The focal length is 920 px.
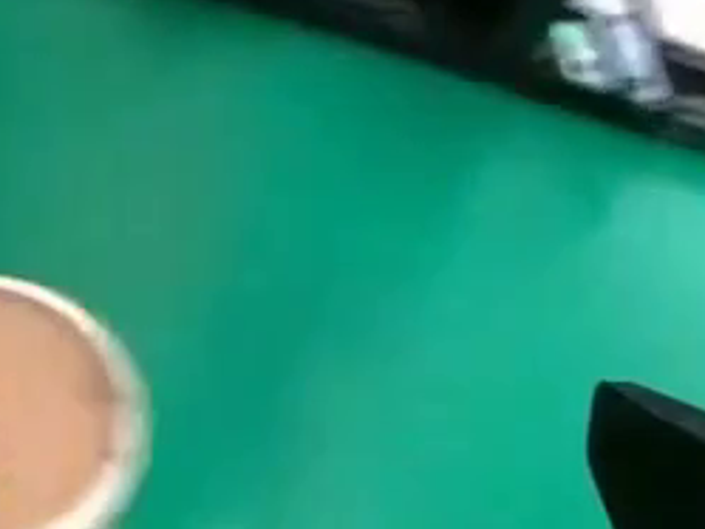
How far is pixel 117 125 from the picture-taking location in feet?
1.136

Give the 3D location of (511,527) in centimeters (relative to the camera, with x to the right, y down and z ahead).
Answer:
(5.1, 8.7, 31.6)

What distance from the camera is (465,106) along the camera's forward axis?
1.463 feet

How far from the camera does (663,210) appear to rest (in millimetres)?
461

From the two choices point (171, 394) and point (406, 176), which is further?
point (406, 176)

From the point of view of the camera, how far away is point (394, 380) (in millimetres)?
331

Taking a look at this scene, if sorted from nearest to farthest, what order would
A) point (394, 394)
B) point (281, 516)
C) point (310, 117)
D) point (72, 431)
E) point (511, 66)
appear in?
point (72, 431)
point (281, 516)
point (394, 394)
point (310, 117)
point (511, 66)

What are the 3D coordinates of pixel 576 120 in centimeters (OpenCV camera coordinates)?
(10.8, -7.2, 47.8)

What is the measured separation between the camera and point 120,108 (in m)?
0.352

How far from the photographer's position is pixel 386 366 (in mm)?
334

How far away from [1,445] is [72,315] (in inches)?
1.09

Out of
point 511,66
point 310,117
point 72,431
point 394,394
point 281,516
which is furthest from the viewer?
point 511,66

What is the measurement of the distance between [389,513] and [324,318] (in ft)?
0.240

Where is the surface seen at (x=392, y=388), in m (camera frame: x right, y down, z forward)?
(0.012, 0.044, 0.329)

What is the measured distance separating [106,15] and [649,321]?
0.263 metres

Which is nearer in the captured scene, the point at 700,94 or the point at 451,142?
the point at 451,142

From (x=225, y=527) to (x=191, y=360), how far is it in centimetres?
5.6

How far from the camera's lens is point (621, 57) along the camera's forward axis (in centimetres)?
48.7

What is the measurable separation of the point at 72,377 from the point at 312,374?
0.166 metres

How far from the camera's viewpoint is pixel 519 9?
44.7 cm

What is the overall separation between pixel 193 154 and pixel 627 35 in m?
0.258

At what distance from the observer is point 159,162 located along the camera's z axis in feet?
1.131

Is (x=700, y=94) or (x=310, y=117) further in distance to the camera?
(x=700, y=94)
